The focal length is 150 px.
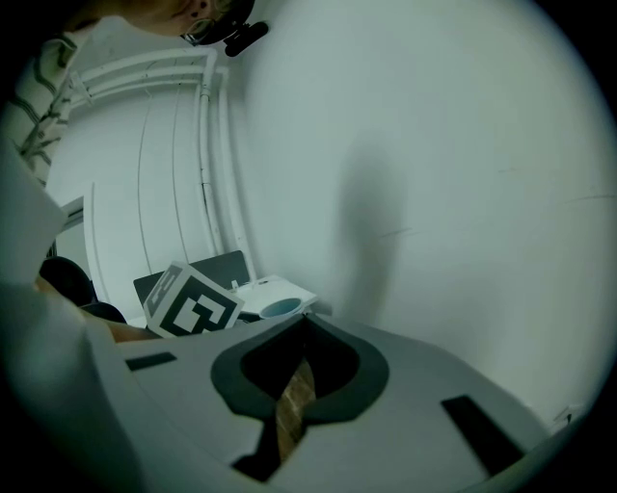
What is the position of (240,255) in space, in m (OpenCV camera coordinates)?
(-0.464, 0.078, 0.965)

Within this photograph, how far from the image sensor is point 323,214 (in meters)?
0.604

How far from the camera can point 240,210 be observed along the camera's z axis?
103.5 cm

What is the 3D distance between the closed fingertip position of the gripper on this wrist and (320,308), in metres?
0.781

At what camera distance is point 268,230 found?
115.9 cm

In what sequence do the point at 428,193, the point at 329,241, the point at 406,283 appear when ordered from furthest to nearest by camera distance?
the point at 329,241, the point at 406,283, the point at 428,193

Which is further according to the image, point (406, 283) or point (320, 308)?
point (320, 308)

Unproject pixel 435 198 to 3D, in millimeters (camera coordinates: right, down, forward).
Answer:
(297, -106, 268)

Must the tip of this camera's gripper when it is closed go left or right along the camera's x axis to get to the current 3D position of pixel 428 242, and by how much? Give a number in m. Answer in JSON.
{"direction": "right", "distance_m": 0.310}

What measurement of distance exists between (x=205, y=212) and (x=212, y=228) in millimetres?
126

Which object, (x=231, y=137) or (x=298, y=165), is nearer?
(x=298, y=165)

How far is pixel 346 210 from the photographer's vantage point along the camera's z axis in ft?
1.643

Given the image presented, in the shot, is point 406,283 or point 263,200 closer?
point 406,283

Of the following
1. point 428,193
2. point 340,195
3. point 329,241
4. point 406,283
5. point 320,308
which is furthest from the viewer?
point 320,308

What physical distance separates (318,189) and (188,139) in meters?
1.224

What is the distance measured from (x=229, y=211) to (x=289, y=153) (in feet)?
2.018

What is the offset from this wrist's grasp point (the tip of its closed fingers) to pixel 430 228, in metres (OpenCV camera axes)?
(0.307, -0.091, 0.187)

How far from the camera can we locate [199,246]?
3.040 ft

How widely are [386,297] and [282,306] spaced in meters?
0.381

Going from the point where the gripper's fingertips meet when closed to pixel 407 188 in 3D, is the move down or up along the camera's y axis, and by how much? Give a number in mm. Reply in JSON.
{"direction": "up", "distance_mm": 196}

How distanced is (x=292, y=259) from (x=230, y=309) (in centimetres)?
81.2

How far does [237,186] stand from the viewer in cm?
108.1

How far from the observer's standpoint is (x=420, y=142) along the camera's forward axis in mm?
252

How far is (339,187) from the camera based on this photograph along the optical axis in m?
0.497

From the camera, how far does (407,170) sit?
0.995 feet

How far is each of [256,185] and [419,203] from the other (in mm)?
1171

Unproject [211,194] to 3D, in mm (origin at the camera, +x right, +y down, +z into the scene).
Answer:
(-706, -373, 938)
